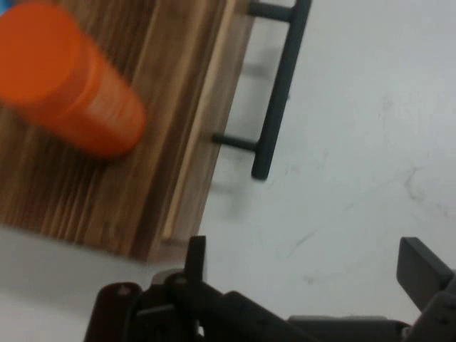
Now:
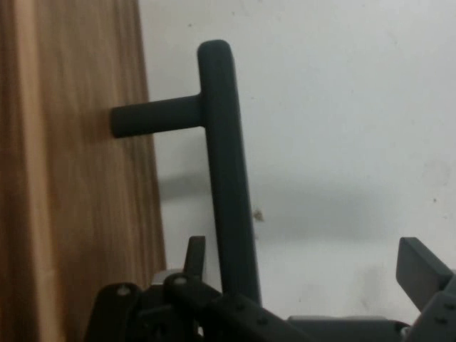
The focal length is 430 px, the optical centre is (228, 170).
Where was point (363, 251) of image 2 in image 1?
[332, 129]
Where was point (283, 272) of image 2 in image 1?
[287, 128]
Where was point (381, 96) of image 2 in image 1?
[368, 58]
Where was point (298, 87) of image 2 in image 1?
[328, 40]
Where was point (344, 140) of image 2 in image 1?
[342, 73]
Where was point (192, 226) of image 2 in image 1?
[247, 91]
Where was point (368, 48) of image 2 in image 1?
[369, 33]
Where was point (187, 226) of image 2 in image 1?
[245, 90]
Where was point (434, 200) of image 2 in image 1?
[376, 115]
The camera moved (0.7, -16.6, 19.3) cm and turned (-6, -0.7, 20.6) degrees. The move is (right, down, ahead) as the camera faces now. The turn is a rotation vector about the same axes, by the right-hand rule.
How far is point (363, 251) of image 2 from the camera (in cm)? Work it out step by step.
Match in image 1: (332, 129)
Lens distortion: small
Without the rotation = (332, 129) rotated by (6, 0.7, -20.6) degrees = (310, 48)
Shift in y = 48 - 251 = -203 px
Pixels from centre = 48 - 170 = -122 px
Depth = (focal length * move down - pixels from centre * move ahead) / shift = (430 * (-16.6) - (-122) * 19.3) / (-203) = (-7138 - (-2354.6)) / (-203) = -4783.4 / (-203) = 23.6 cm
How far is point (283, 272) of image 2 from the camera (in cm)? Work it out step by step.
Match in image 1: (287, 128)
Lens distortion: small
Without the rotation = (287, 128) rotated by (6, 0.7, -20.6) degrees = (266, 63)
Shift in y = 63 - 272 = -209 px
Pixels from centre = 63 - 170 = -107 px
Depth = (focal length * move down - pixels from centre * move ahead) / shift = (430 * (-16.6) - (-107) * 19.3) / (-209) = (-7138 - (-2065.1)) / (-209) = -5072.9 / (-209) = 24.3 cm
